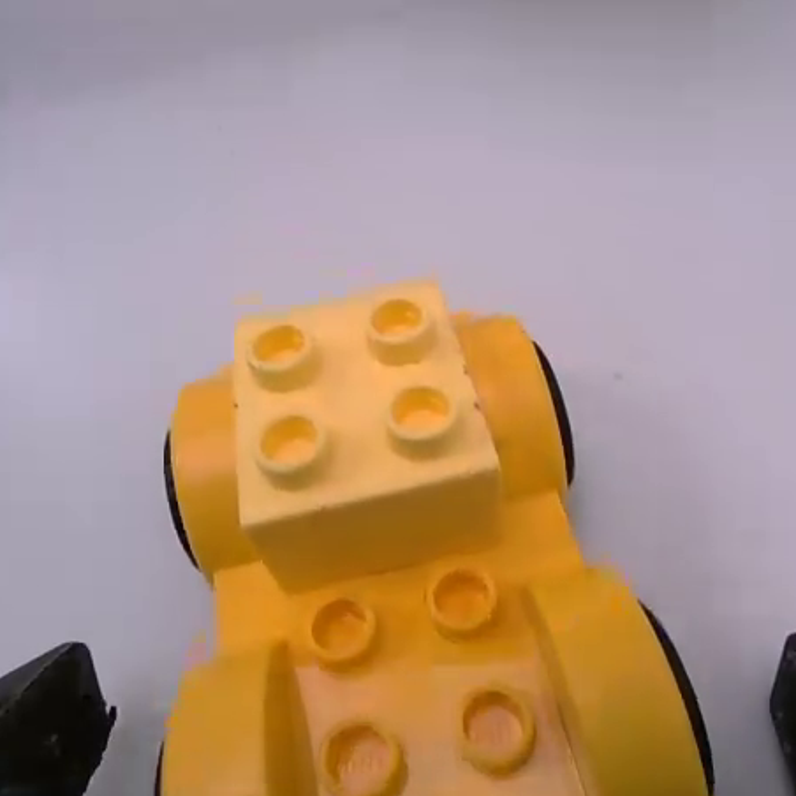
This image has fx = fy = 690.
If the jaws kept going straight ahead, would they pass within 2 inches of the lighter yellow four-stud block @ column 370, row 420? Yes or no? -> Yes.
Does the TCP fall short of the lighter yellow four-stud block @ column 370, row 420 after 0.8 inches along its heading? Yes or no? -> No.
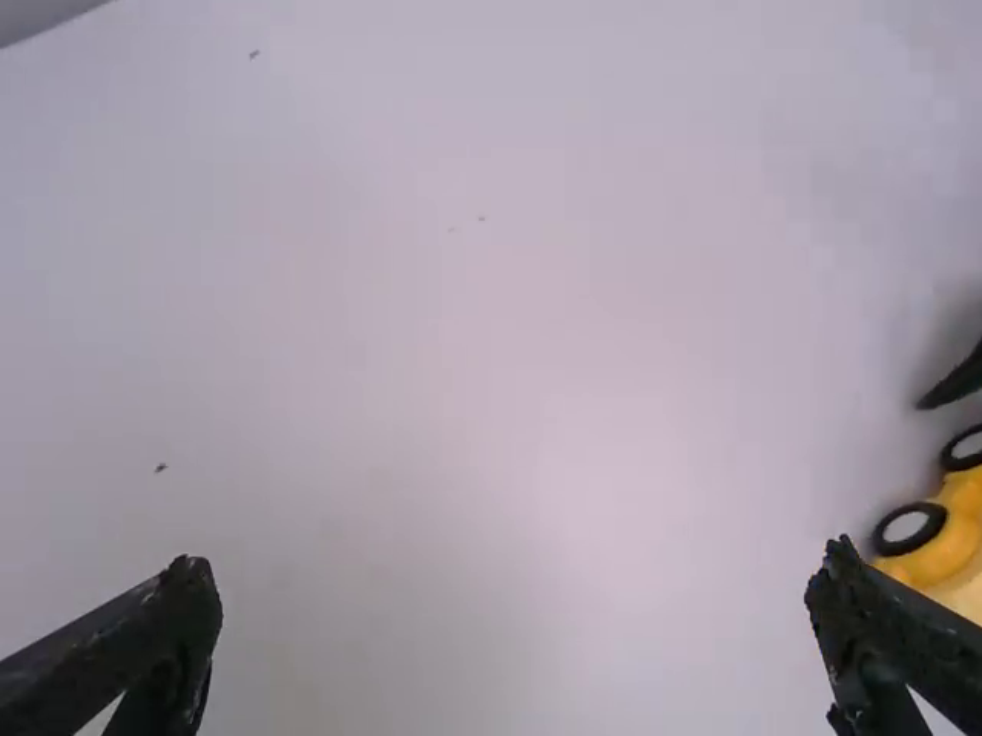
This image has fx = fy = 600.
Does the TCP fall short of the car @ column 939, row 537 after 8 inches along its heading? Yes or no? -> No.
